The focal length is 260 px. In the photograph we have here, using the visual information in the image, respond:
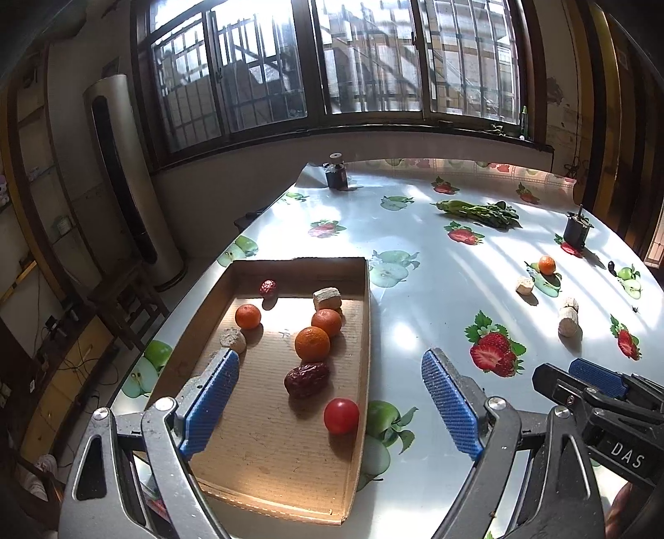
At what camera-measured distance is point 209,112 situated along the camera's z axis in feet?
4.556

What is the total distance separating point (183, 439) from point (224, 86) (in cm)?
186.7

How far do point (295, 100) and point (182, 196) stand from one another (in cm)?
105.0

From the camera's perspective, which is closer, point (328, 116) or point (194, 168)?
point (328, 116)

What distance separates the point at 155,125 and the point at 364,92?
62.01 inches

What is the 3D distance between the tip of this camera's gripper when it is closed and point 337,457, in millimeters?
122

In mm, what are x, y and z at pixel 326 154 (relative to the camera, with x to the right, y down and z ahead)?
(-26, -676, 1264)

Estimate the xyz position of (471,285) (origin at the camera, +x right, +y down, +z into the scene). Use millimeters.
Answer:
(195, 8, 317)

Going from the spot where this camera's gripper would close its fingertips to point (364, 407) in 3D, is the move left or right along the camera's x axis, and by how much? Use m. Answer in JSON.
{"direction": "right", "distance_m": 0.026}

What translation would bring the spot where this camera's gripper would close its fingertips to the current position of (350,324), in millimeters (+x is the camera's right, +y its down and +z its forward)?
(22, 17, 162)

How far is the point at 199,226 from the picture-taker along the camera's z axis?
1735mm

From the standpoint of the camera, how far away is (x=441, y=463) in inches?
6.15

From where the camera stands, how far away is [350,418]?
0.599ft

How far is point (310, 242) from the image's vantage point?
0.457 m

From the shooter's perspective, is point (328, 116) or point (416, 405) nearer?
point (416, 405)

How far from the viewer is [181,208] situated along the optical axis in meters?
1.659

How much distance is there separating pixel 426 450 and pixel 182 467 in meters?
0.196

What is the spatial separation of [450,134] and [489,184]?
67.0cm

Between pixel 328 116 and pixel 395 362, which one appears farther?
pixel 328 116

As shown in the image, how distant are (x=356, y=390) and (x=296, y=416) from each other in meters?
0.061

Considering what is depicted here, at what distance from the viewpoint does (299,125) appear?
51.41 inches

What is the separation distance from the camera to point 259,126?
1358 millimetres

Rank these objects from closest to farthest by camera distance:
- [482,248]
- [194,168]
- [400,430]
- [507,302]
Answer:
1. [400,430]
2. [507,302]
3. [482,248]
4. [194,168]

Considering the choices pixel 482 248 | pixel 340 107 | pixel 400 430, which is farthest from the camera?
pixel 340 107

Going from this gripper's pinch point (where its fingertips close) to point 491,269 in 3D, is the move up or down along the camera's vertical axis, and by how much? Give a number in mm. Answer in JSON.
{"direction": "up", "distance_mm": 50}

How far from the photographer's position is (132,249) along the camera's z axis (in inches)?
57.78

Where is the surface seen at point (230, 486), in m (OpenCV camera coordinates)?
(-0.087, 0.179, 0.153)
